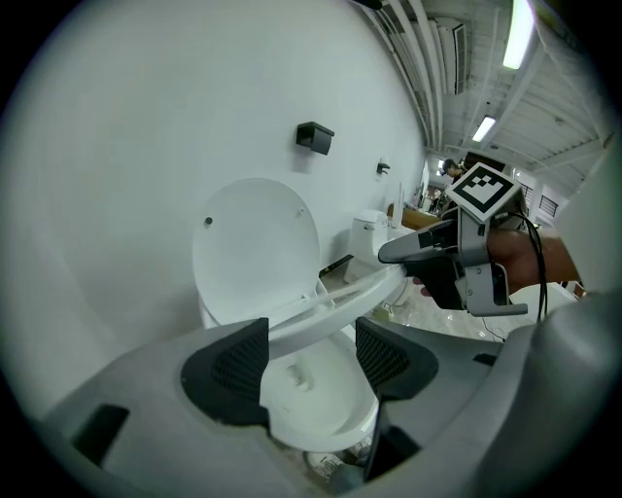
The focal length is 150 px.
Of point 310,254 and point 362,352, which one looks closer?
point 362,352

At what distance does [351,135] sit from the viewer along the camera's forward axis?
901 millimetres

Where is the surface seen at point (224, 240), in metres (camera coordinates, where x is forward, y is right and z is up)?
(0.311, -0.201, 0.016)

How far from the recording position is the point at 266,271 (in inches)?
15.90

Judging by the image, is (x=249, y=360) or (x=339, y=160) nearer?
(x=249, y=360)

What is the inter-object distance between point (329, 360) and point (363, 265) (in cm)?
85.6

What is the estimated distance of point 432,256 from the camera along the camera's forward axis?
0.14 m

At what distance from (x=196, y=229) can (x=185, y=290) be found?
0.45 meters

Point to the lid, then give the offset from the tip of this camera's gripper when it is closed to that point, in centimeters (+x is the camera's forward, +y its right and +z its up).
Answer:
[254,243], offset (25.4, -15.4, 6.4)

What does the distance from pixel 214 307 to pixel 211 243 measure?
161 millimetres

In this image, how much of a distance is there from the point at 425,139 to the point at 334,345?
5.06 meters

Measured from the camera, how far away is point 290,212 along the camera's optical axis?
40.9 cm

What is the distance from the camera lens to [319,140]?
61.3cm

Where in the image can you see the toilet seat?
[326,309]

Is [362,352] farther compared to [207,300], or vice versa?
[207,300]

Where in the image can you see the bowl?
(316, 419)

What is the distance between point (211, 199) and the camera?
0.898ft

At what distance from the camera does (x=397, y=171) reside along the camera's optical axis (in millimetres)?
1948

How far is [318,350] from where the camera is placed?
47.9 centimetres

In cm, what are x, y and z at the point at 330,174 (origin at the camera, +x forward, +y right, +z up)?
(91.3, 13.4, 48.7)
